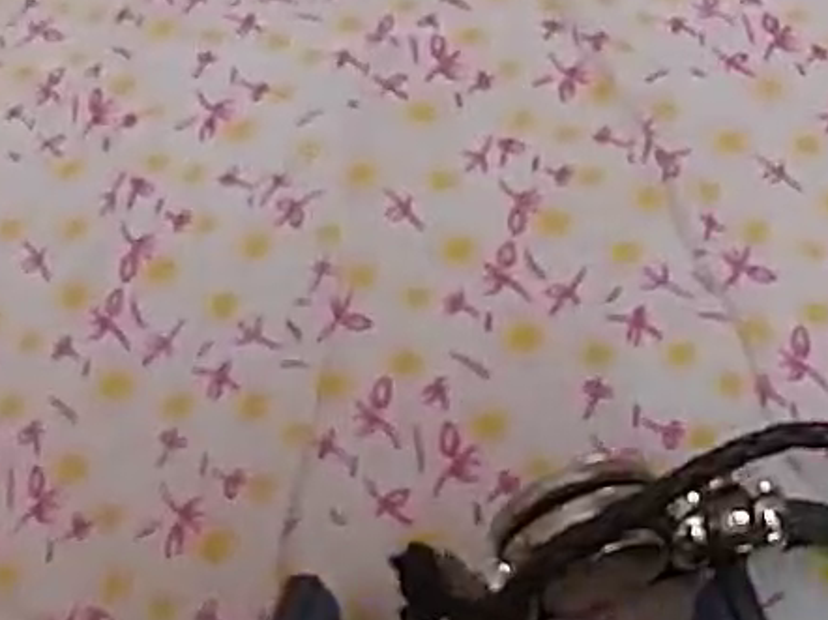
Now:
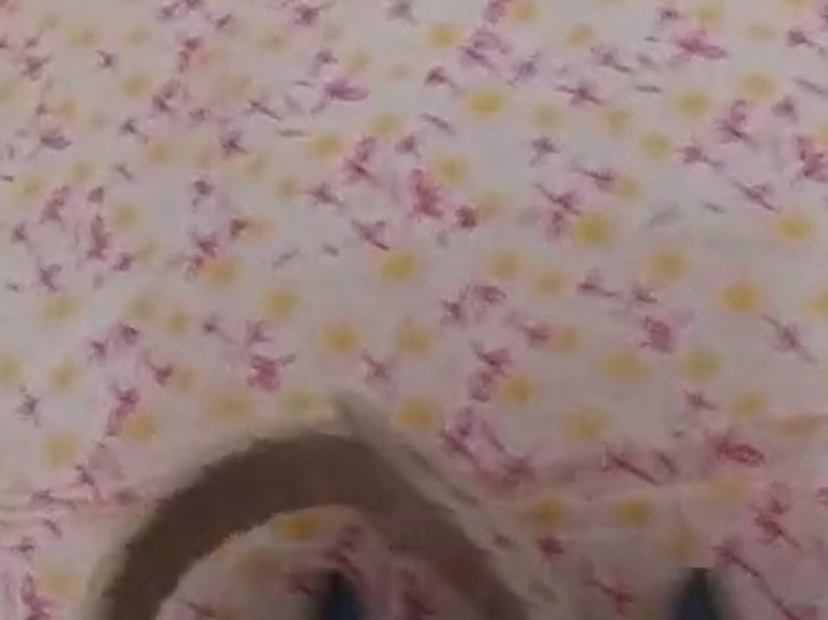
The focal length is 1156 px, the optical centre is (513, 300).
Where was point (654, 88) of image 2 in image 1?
out of view
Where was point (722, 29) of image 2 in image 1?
out of view
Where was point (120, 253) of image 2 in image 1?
out of view
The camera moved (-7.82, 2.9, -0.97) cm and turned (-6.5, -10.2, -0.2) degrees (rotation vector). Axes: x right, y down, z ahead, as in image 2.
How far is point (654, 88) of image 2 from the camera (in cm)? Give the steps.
Match in image 1: out of view, so can't triangulate
Depth by eye ≈ 17.1 cm
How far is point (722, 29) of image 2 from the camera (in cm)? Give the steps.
Match in image 1: out of view, so can't triangulate
Depth by eye ≈ 17.4 cm
